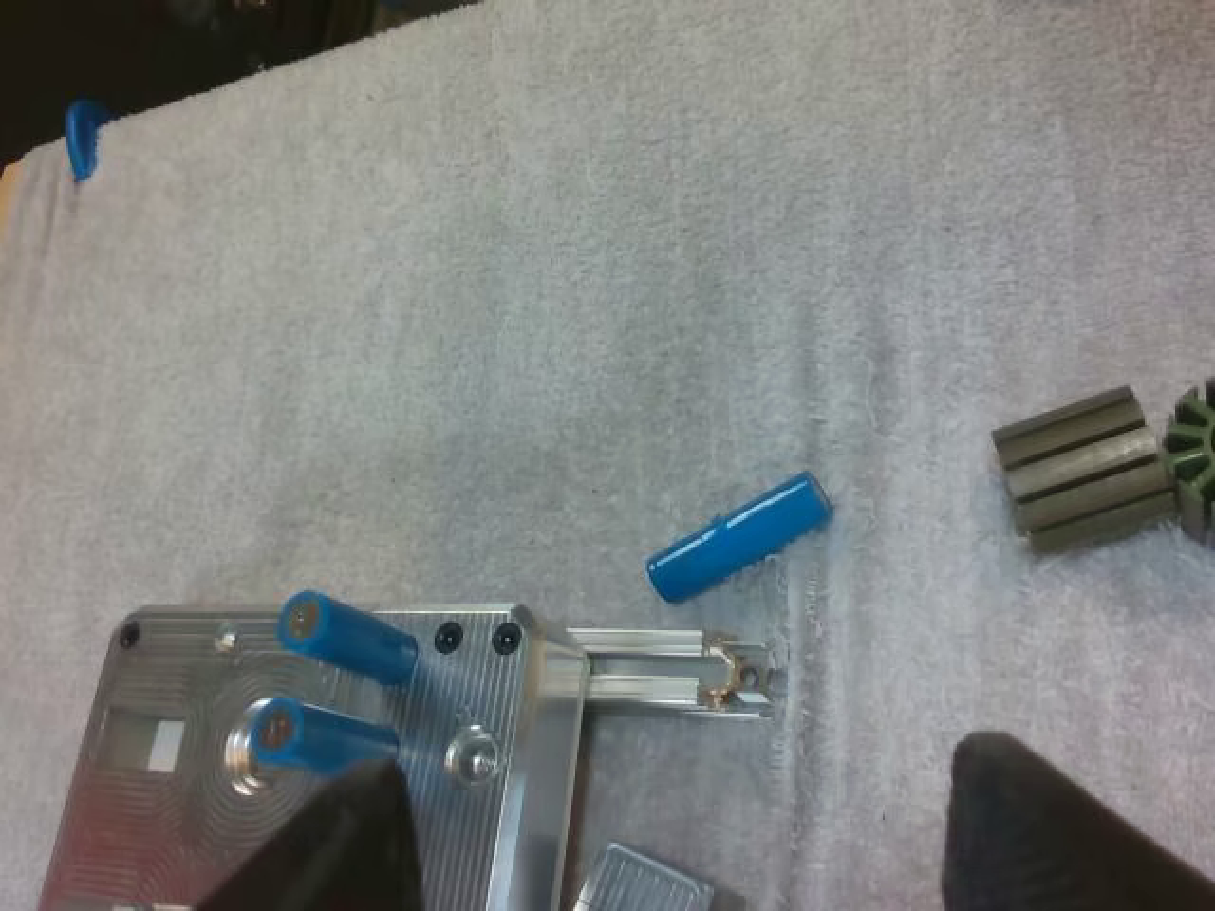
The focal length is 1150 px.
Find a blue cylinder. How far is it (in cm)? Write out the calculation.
Location: (794, 507)
Endpoints: (653, 585), (823, 492)
Size in the image = √((823 − 653)² + (585 − 492)²) = 194 px
Physical size ≈ 6.6 cm
Distance from the camera = focal length × physical size / size in the image = 1150 × 6.6 / 194 = 39.1 cm
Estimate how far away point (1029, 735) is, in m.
0.339
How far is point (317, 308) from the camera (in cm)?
53.8
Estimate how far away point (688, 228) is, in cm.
46.2
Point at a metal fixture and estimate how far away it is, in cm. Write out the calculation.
Location: (1086, 475)
Endpoints: (1062, 409), (1105, 538)
Size in the image = √((1105 − 1062)² + (538 − 409)²) = 136 px
Physical size ≈ 3.9 cm
Distance from the camera = focal length × physical size / size in the image = 1150 × 3.9 / 136 = 33.0 cm
